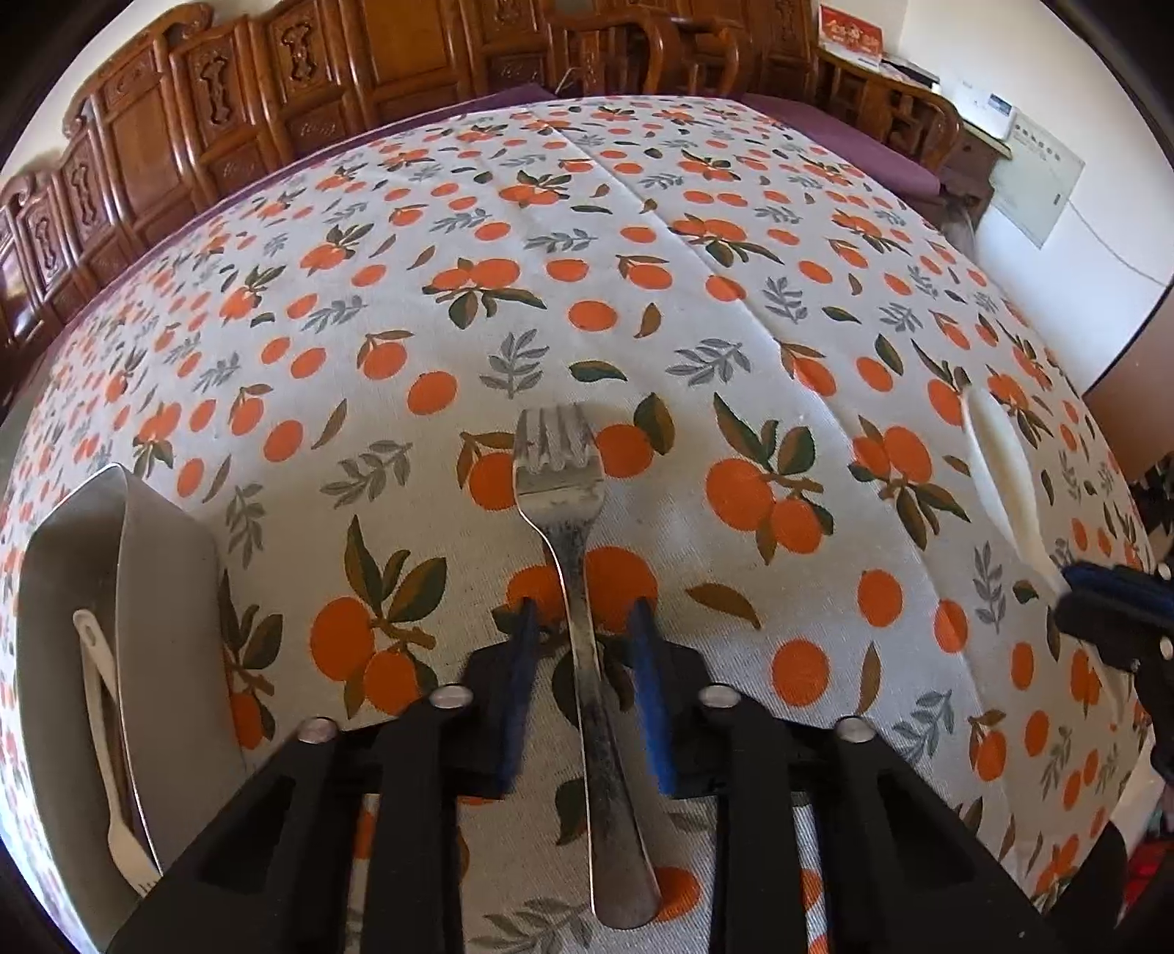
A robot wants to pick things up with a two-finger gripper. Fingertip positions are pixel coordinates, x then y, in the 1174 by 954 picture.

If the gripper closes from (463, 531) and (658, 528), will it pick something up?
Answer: Yes

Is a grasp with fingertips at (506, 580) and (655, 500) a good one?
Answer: Yes

